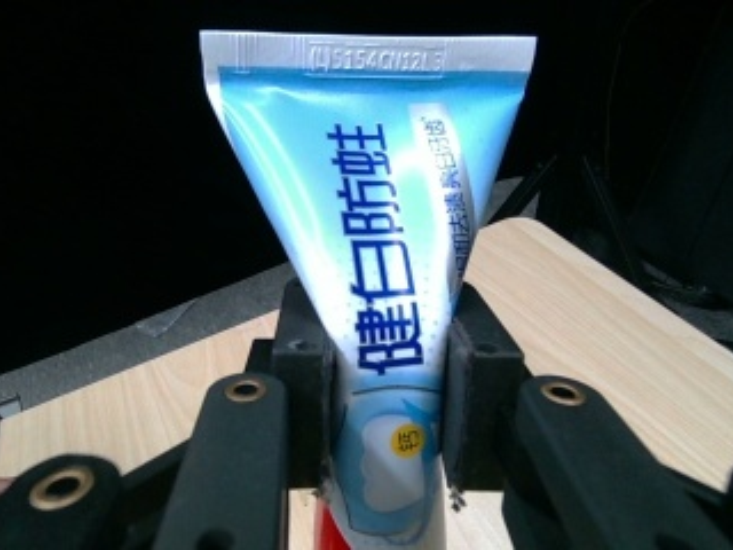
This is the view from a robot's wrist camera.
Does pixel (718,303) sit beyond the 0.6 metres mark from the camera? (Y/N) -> Y
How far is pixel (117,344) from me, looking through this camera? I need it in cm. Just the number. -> 112.0
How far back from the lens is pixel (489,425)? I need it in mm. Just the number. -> 77
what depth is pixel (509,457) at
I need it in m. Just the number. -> 0.075
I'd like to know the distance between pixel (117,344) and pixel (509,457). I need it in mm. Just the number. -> 1215
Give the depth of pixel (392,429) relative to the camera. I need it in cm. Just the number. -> 8.1
